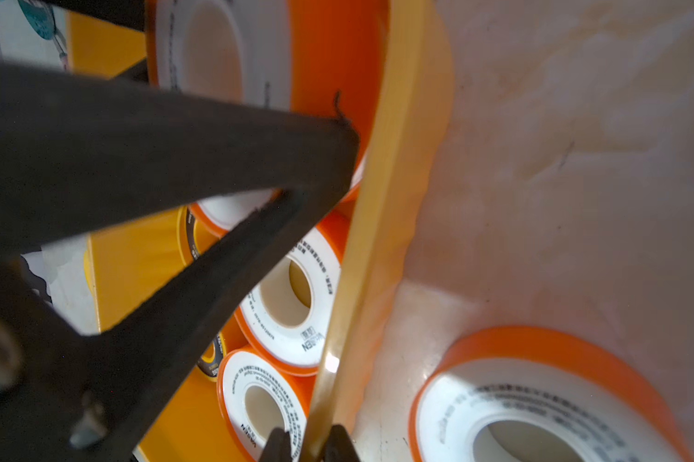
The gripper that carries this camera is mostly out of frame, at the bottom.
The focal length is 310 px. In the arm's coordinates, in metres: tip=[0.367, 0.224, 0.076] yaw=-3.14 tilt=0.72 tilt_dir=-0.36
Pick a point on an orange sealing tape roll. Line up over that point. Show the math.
Orange sealing tape roll: at (262, 397)
Going straight down, the gripper lands at: (309, 447)
Error right in the image ≈ -0.067 m
Error up in the image ≈ -0.034 m (measured in the arm's xy plane; from this camera angle, the point appears above the landing spot)
Image right, in the arm's axes = (cos(yaw), sin(yaw)) = (cos(-3.14), sin(-3.14)) = (-1.000, -0.002)
Image up, in the arm's axes = (-sin(yaw), cos(yaw)) = (0.002, -1.000)
Move = error right · image right + error up · image up = -0.067 · (-1.000, -0.002) + (-0.034) · (0.002, -1.000) = (0.067, 0.034) m
New position = tip + move = (0.367, 0.224) + (0.067, 0.034) = (0.434, 0.258) m
Distance to move = √(0.067² + 0.034²) = 0.075 m
Lined up before moving (within 0.02 m)? 0.075 ≥ 0.02, so no
